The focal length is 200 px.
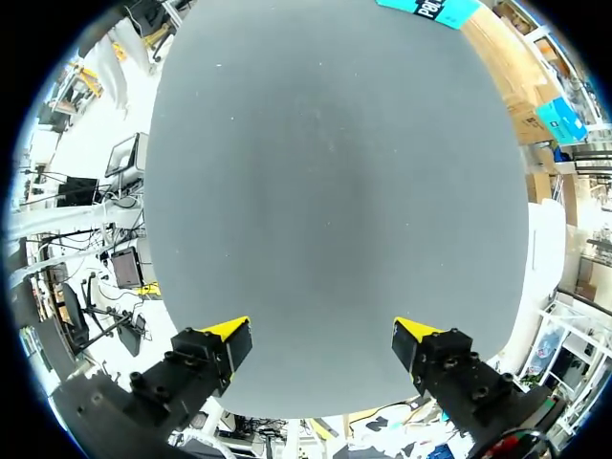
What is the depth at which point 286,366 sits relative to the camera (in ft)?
0.846

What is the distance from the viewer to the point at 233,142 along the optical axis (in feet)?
0.699

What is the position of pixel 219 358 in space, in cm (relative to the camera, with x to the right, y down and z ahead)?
(-4.1, 4.7, 6.6)

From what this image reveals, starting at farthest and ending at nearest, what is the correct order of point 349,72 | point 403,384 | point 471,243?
point 403,384
point 471,243
point 349,72

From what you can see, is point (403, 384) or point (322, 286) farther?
point (403, 384)

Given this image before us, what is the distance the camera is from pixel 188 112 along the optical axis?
201 millimetres

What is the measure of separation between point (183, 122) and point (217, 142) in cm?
8.2

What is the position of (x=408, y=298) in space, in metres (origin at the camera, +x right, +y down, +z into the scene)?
(0.124, 0.076, 0.250)

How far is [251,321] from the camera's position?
245 mm

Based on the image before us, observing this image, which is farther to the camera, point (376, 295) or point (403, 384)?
point (403, 384)

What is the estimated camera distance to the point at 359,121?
0.706 ft

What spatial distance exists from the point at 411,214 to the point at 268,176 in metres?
0.182

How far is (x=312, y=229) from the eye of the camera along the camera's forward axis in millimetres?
232

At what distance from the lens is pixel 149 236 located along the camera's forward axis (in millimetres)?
224

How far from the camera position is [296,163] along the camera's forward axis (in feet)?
0.725

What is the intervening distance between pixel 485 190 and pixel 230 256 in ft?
1.282

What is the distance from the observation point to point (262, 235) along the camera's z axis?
23.1 centimetres

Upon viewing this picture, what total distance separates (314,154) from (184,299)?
0.880ft

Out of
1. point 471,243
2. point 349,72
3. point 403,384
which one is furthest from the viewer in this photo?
point 403,384

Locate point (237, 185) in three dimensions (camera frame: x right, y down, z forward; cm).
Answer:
(-9.7, -7.0, 22.1)

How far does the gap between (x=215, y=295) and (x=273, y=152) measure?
0.651 feet

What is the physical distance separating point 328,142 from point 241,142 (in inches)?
4.23

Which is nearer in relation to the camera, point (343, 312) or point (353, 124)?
point (353, 124)
